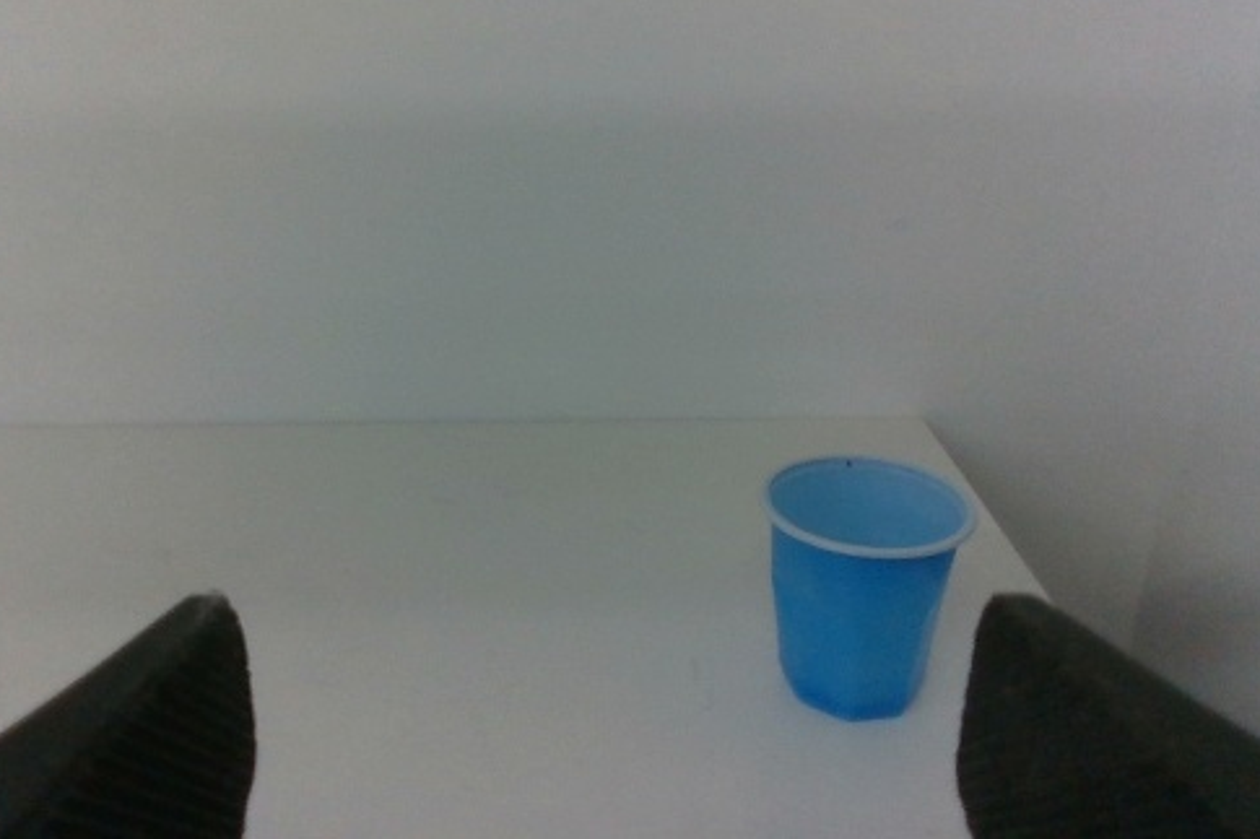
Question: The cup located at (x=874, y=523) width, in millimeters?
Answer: 56 millimeters

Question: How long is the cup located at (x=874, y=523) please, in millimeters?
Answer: 92 millimeters

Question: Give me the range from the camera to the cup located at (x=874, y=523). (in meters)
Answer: 0.423 meters

